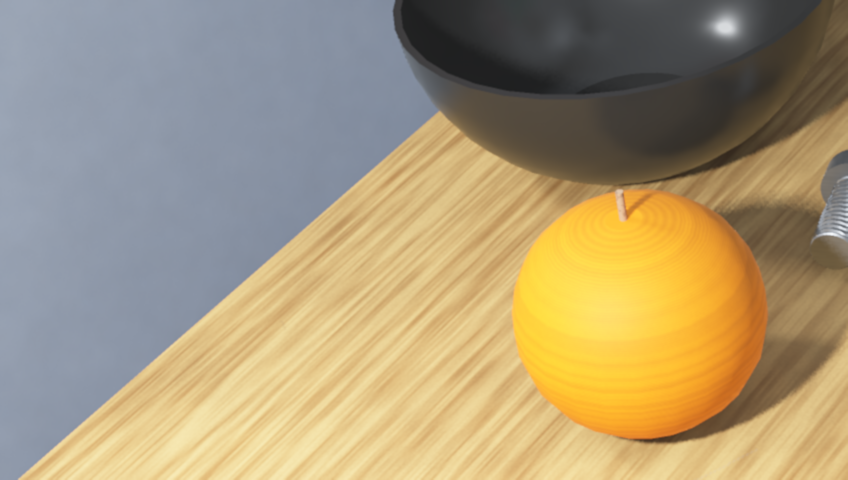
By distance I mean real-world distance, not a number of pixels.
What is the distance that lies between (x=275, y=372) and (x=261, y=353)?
0.013 meters

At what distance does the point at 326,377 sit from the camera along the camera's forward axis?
0.766 meters

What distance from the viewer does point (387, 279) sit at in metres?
0.806

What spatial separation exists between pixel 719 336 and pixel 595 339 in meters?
0.037

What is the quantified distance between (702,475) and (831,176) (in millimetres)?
138

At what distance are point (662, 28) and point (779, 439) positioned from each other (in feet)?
0.789

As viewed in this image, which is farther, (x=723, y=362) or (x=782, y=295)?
(x=782, y=295)

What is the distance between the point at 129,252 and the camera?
4.174 ft

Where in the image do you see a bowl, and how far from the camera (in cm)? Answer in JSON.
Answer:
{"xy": [609, 62], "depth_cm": 88.7}

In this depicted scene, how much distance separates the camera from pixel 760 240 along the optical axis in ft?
2.569

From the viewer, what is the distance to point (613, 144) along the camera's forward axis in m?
0.770

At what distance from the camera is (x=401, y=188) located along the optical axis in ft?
2.795

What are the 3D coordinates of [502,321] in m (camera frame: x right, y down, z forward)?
(0.027, 0.028, 0.773)

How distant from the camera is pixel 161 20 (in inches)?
49.19

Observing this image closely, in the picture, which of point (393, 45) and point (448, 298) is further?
point (393, 45)

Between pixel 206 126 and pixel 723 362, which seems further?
pixel 206 126

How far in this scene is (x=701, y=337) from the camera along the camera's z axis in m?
0.666

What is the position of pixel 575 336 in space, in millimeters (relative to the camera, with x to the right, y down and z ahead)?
(45, 29, 670)
